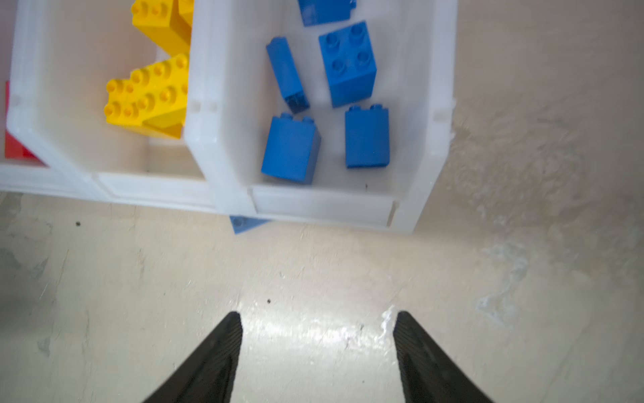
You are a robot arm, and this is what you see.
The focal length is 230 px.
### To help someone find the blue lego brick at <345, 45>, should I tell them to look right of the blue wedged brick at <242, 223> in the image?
yes

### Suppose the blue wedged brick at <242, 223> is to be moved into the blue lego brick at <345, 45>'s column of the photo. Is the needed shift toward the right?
yes

